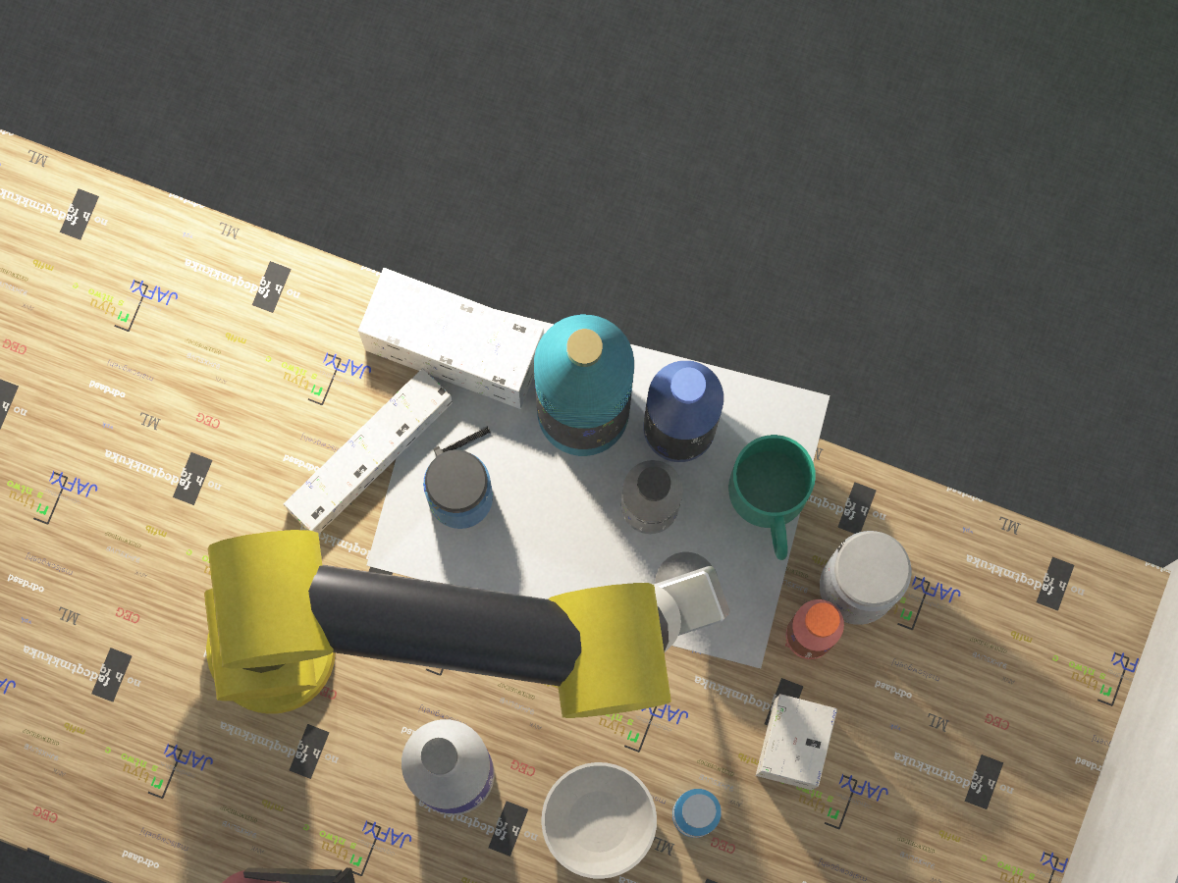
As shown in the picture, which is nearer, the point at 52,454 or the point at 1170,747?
the point at 1170,747

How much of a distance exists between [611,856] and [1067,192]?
1380 millimetres

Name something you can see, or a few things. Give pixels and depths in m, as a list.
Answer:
- bottle [583, 384]: 2.473 m

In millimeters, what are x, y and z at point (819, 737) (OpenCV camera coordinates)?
(209, 268, 2613)

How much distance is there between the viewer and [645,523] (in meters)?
2.655

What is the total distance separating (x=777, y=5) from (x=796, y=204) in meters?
0.266

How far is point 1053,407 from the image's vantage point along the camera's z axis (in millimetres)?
3648

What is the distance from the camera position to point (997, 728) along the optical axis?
2695 millimetres

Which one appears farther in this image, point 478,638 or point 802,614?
point 802,614

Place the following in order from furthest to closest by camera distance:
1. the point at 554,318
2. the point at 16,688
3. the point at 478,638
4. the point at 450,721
1. the point at 554,318
2. the point at 16,688
3. the point at 450,721
4. the point at 478,638

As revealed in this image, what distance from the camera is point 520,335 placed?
8.721ft

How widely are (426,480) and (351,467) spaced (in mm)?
98

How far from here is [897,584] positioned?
257.1 centimetres

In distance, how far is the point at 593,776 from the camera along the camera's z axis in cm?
266.8

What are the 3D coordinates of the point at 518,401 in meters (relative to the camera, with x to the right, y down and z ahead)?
(-0.066, -0.037, 2.704)

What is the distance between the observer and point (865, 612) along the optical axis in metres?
2.602

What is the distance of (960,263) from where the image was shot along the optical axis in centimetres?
367.8

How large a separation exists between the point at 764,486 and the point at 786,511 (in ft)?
0.283
